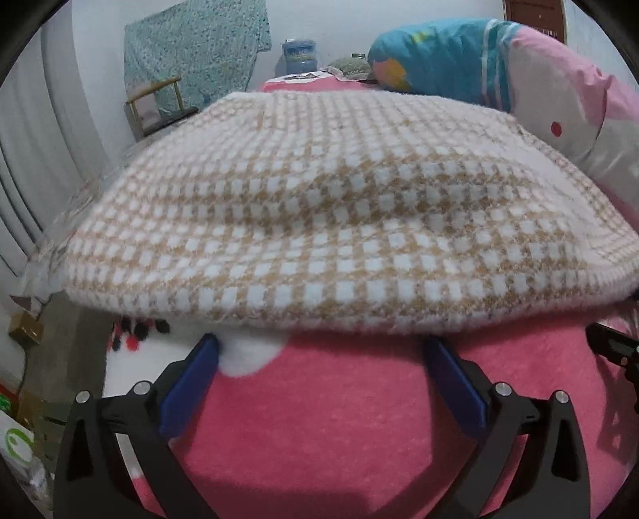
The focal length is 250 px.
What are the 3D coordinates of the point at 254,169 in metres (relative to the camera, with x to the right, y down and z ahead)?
(-0.046, -0.063, 0.162)

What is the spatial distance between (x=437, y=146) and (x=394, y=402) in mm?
160

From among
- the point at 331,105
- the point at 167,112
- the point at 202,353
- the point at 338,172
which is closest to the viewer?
the point at 202,353

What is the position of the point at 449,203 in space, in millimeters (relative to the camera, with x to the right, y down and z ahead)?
(81, -35, 136)

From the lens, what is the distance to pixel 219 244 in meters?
0.15

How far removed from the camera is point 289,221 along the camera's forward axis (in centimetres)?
16.0

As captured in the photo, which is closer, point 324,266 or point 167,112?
point 324,266

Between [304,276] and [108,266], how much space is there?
0.13 metres

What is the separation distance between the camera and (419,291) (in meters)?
0.12

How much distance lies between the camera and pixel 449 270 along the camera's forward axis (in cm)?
12.2

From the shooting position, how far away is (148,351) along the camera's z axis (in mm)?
119

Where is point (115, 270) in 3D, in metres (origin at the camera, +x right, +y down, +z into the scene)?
(-0.133, 0.007, 0.120)

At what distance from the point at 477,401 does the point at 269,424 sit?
97 millimetres

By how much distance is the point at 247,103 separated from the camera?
243mm

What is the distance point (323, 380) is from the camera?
11.8 centimetres

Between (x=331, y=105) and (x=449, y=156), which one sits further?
(x=331, y=105)

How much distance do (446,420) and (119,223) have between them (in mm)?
250

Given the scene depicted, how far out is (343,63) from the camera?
2.187ft

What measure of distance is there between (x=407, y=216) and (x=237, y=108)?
0.24 m

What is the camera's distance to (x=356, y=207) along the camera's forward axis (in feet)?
0.49

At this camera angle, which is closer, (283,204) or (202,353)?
(202,353)

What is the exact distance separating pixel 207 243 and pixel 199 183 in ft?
0.17

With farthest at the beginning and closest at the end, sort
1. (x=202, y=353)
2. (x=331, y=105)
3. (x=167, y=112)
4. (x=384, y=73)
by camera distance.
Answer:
(x=167, y=112) > (x=384, y=73) > (x=331, y=105) > (x=202, y=353)
